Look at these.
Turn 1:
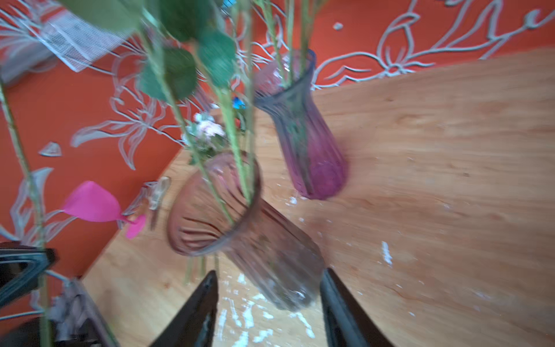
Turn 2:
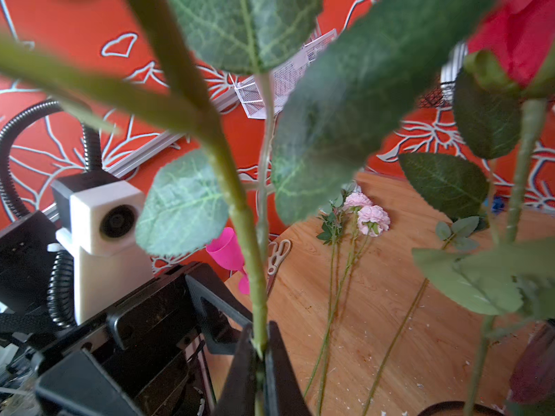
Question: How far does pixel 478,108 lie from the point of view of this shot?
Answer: 12.3 centimetres

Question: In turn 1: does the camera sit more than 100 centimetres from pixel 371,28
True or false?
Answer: false

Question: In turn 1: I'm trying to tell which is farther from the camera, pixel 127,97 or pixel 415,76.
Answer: pixel 127,97

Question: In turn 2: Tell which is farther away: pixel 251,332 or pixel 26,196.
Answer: pixel 26,196

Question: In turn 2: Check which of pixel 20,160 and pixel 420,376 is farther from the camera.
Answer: pixel 20,160

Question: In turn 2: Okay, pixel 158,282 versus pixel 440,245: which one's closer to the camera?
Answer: pixel 158,282

